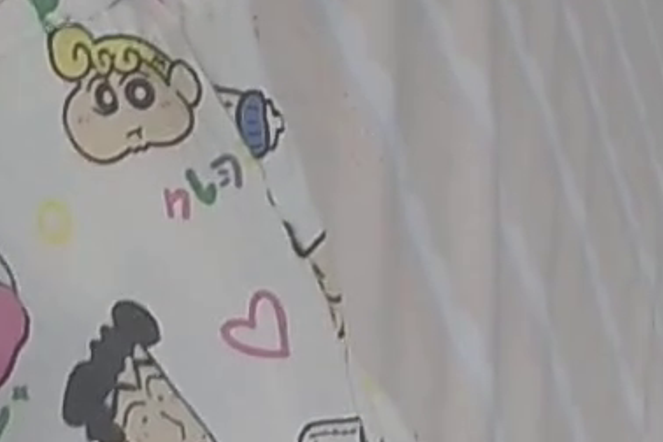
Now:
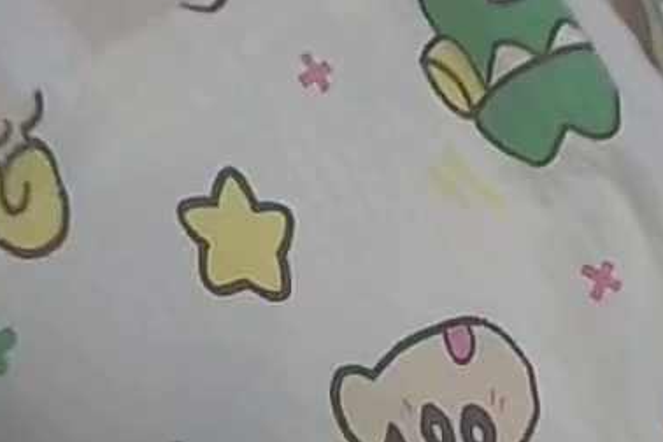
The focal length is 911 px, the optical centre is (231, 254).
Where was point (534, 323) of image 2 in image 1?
out of view
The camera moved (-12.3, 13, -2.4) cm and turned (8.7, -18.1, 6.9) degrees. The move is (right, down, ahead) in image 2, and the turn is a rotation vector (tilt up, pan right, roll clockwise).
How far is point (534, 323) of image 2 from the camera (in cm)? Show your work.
Match in image 1: out of view, so can't triangulate
Depth by eye ≈ 17.2 cm
